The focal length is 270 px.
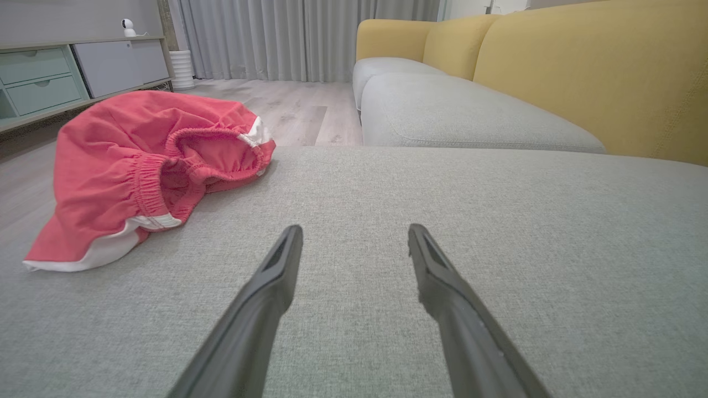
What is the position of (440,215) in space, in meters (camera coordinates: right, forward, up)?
(0.081, 0.255, -0.004)

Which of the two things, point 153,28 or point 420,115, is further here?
point 153,28

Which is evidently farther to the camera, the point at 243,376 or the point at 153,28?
the point at 153,28

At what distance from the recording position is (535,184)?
1.017ft

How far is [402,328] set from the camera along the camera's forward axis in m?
0.166

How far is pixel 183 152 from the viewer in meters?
0.264

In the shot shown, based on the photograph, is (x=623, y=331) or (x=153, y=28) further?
(x=153, y=28)

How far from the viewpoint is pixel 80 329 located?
0.161m

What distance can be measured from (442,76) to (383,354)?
1444 mm

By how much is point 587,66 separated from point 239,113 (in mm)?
969

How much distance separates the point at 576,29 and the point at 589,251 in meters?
0.970

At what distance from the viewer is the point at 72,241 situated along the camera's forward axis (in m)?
0.180

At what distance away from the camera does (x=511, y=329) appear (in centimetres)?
16.6

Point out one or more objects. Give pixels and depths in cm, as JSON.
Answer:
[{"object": "yellow backrest", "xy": [581, 78], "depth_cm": 77.0}]

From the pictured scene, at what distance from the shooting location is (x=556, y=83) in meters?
0.868

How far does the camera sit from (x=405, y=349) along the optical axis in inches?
6.17

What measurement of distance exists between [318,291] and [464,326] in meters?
0.134

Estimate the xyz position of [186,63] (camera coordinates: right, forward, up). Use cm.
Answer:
(-169.8, 266.9, 150.0)
